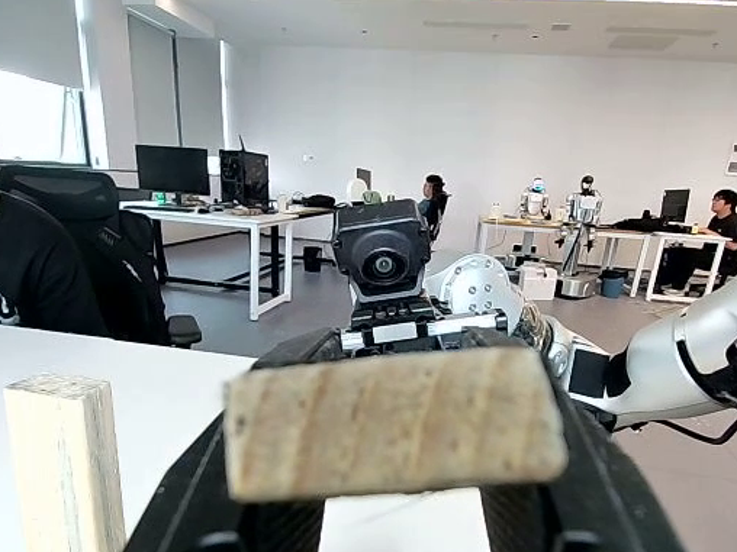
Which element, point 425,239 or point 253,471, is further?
point 425,239

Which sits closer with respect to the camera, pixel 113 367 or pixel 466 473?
pixel 466 473

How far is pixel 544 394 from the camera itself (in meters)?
0.058

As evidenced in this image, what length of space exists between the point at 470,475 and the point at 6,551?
1.555 feet

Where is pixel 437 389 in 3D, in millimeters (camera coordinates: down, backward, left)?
(16, -59, -9)

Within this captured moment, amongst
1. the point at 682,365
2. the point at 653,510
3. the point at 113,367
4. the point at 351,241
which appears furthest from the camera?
the point at 113,367

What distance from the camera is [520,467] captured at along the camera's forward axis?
2.11 inches

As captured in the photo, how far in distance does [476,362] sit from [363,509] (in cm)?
41.6

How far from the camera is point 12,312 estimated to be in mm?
873

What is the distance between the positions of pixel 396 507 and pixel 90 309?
32.27 inches

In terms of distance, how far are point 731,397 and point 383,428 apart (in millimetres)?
354

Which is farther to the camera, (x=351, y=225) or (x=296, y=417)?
(x=351, y=225)

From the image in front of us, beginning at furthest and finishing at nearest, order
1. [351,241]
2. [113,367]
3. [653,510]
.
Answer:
[113,367] → [351,241] → [653,510]

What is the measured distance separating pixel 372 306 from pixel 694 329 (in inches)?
9.89

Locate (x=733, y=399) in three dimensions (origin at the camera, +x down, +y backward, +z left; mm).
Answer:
(87, -295, -258)

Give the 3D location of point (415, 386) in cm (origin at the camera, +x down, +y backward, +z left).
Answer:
(1.5, -5.9, -0.6)

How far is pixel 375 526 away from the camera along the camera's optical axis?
394mm

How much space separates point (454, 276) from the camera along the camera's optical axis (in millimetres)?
329

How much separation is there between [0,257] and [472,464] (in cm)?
107.0

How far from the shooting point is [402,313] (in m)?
0.222

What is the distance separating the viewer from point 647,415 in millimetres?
340

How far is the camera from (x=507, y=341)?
0.079 metres

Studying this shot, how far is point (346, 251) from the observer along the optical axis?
0.721 ft
